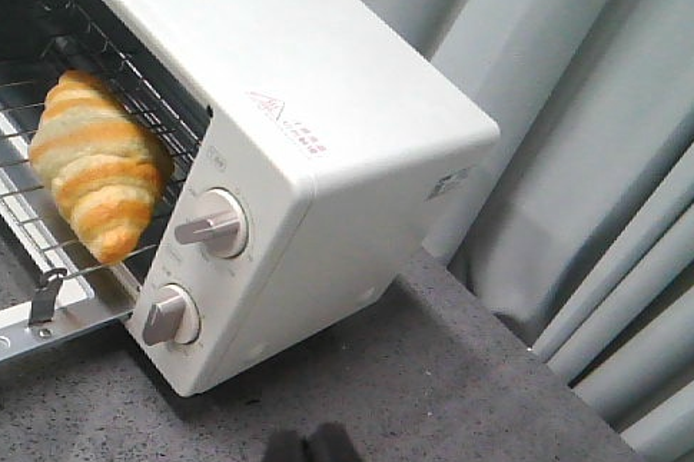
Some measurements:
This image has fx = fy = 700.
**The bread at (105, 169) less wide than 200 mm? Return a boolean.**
true

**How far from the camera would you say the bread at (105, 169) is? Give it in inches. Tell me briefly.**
The bread at (105, 169) lies at roughly 15.9 in from the camera.

